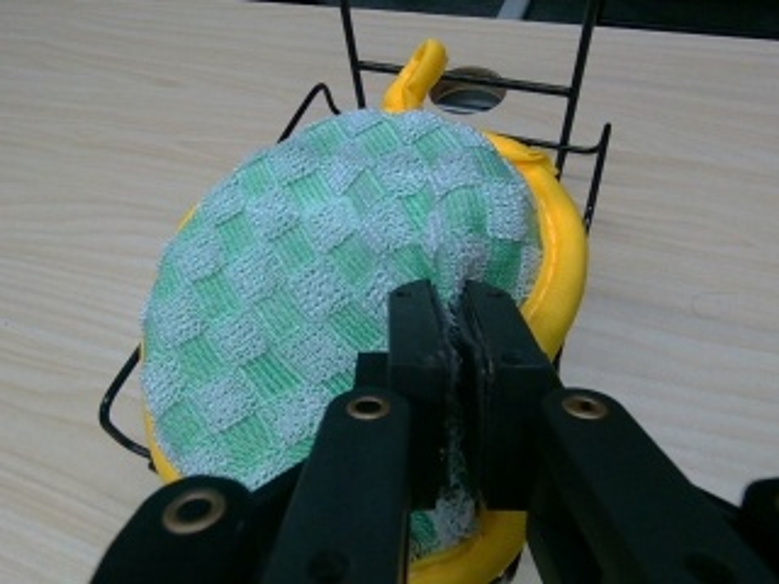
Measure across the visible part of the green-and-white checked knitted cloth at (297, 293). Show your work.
Physical size ≈ 10.2 cm
Opposite edges: (146, 403), (495, 150)
Apparent size = √((495 − 146)² + (403 − 150)²) = 431 px
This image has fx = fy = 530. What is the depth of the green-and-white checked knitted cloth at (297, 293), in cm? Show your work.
Distance = focal length × physical size ÷ apparent size = 530 × 10.2 ÷ 431 = 12.5 cm
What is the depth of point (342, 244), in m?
0.121
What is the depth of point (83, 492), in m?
0.222
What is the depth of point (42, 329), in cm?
27.3
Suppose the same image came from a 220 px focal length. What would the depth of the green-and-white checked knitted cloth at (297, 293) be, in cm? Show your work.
Distance = focal length × physical size ÷ apparent size = 220 × 10.2 ÷ 431 = 5.2 cm
